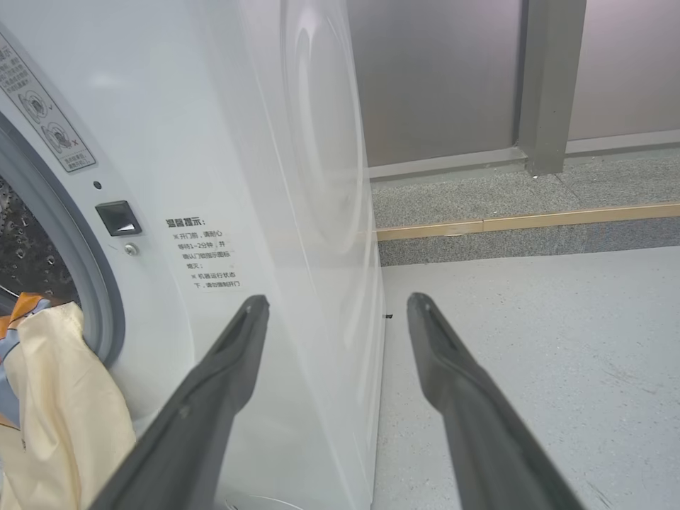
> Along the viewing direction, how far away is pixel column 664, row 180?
Roughly 86.5 cm
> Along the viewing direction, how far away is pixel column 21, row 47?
Roughly 15.1 cm
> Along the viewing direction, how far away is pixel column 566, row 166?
Roughly 101.9 cm
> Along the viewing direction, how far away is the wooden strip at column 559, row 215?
Roughly 82.9 cm
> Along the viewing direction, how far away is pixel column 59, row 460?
Roughly 29.0 cm
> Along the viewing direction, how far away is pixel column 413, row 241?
Roughly 91.1 cm
